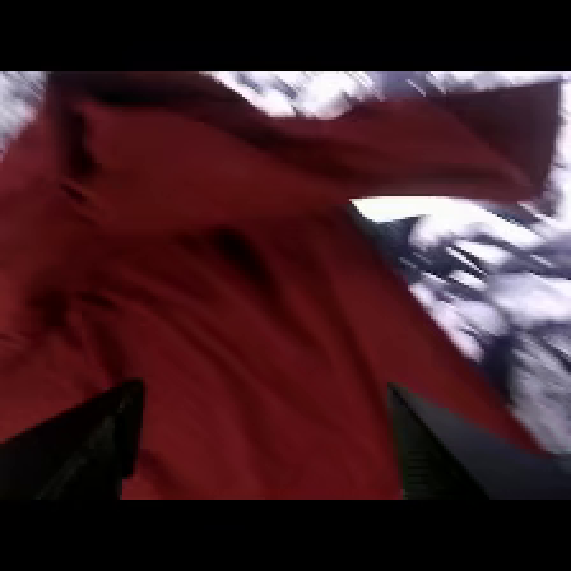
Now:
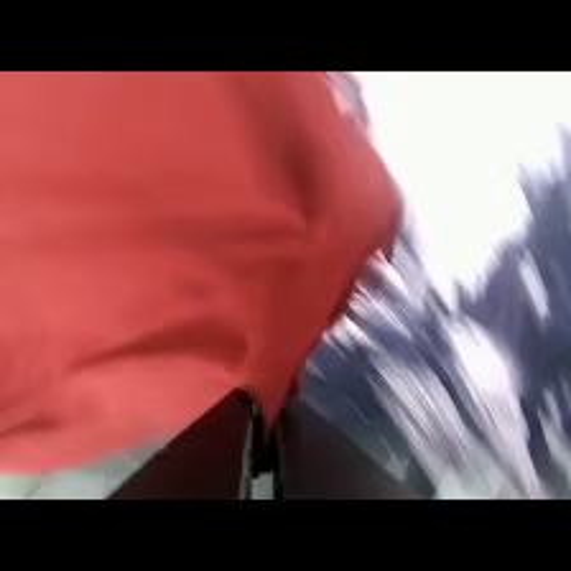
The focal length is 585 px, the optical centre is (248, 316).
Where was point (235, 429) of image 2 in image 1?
on the gripper
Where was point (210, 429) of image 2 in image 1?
on the gripper
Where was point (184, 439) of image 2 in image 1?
on the gripper
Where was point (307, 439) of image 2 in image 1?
on the gripper
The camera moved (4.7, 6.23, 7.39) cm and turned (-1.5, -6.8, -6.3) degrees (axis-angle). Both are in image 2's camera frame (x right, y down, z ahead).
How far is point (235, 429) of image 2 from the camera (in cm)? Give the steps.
Match in image 1: it moves with the camera, so can't triangulate
Estimated depth ≈ 12.6 cm
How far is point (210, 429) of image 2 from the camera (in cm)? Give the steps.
Match in image 1: it moves with the camera, so can't triangulate
Estimated depth ≈ 12.6 cm
